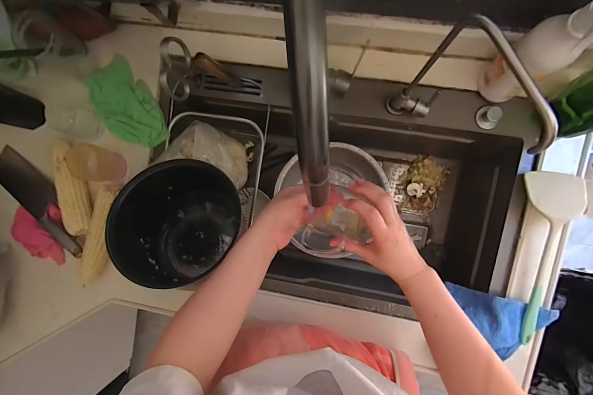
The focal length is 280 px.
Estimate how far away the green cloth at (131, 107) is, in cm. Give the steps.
Opposite edges: (103, 67), (154, 147)
Physical size ≈ 19.5 cm
Size in pixels = √((154 - 103)² + (147 - 67)²) = 95 px
Depth = focal length × physical size / size in pixels = 280 × 19.5 / 95 = 57.5 cm
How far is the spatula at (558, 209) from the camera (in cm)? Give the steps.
Opposite edges: (532, 171), (529, 342)
Physical size ≈ 30.2 cm
Size in pixels = √((532 - 529)² + (342 - 171)²) = 171 px
Depth = focal length × physical size / size in pixels = 280 × 30.2 / 171 = 49.5 cm
